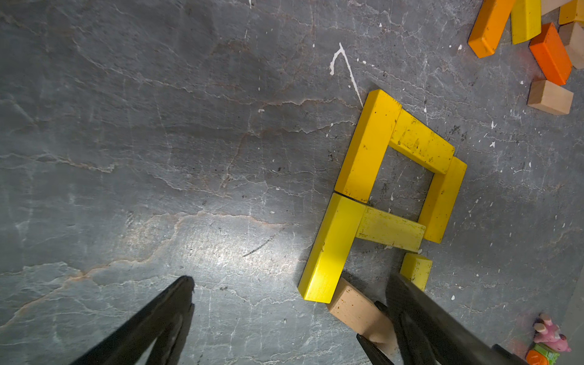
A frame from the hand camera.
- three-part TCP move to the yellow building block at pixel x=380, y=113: right by 7.7cm, then up by 5.3cm, then forward by 11.7cm
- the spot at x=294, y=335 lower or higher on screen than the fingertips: lower
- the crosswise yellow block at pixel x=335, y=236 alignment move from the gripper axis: right by 3.9cm, then down by 3.8cm
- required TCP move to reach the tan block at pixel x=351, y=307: right by 5.7cm, then down by 10.3cm, then forward by 5.6cm
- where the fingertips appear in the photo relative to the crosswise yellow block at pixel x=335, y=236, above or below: below
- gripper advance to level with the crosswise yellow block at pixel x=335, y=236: 7.5cm
